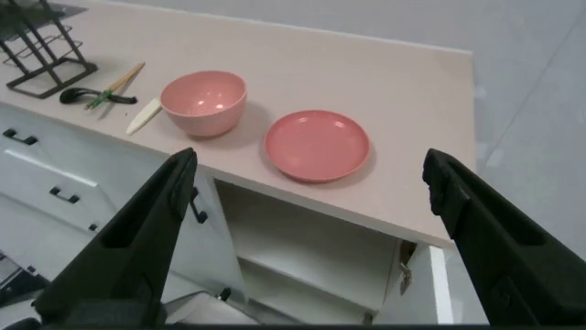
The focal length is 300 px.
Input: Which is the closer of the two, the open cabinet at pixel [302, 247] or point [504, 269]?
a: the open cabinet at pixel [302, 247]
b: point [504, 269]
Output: b
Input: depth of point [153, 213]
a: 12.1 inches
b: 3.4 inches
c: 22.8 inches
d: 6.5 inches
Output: b
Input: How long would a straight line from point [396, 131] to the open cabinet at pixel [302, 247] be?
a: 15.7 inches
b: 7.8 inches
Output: a
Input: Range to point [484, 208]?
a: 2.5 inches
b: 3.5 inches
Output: b
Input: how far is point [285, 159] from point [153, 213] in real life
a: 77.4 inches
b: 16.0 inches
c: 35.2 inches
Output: b
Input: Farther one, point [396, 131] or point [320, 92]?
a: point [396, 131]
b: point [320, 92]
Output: b
